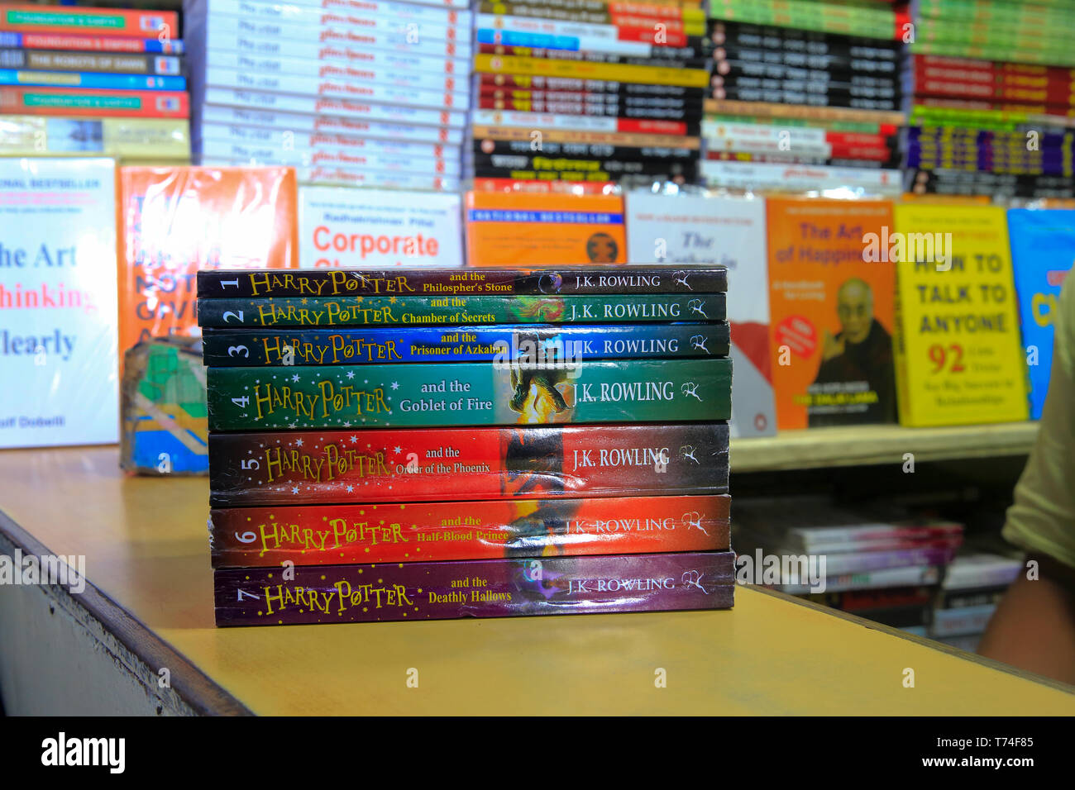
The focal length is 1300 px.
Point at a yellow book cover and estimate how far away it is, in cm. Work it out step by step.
Position in the image: (955, 317)
Endpoints: (942, 206), (967, 422)
Apparent size = sqrt((967 - 942)^2 + (422 - 206)^2) = 217 px
True size ≈ 17.3 cm
Distance from the camera = focal length * true size / apparent size = 1300 * 17.3 / 217 = 103.6 cm
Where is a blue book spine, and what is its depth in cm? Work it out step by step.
Position in the image: (461, 344)
Endpoints: (203, 344), (727, 340)
Apparent size = sqrt((727 - 203)^2 + (344 - 340)^2) = 524 px
True size ≈ 20.7 cm
Distance from the camera = focal length * true size / apparent size = 1300 * 20.7 / 524 = 51.4 cm
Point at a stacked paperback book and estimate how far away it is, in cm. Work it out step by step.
Position in the image: (465, 443)
Endpoints: (211, 443), (727, 439)
Apparent size = sqrt((727 - 211)^2 + (443 - 439)^2) = 516 px
True size ≈ 20.3 cm
Distance from the camera = focal length * true size / apparent size = 1300 * 20.3 / 516 = 51.1 cm
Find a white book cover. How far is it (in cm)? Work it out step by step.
Position in the image: (745, 281)
Endpoints: (680, 195), (775, 431)
Apparent size = sqrt((775 - 680)^2 + (431 - 195)^2) = 254 px
True size ≈ 19.3 cm
Distance from the camera = focal length * true size / apparent size = 1300 * 19.3 / 254 = 98.8 cm
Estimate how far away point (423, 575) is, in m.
0.51
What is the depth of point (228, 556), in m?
0.51
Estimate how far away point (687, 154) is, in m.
1.08
